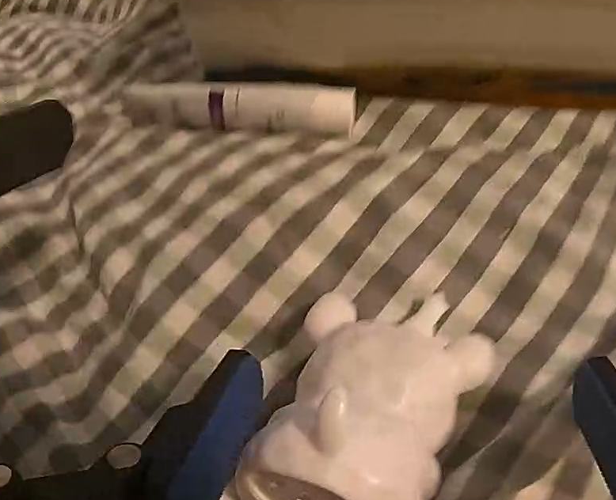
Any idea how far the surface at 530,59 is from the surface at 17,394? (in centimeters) 23.0 centimeters
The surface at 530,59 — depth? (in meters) About 0.171 meters from the camera.
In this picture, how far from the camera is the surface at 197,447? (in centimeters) I'd estimate 8.2 centimeters.
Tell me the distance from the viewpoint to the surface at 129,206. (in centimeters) Roughly 18.0 centimeters from the viewpoint.
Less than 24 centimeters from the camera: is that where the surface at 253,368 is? Yep
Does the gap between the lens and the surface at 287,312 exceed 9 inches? Nope
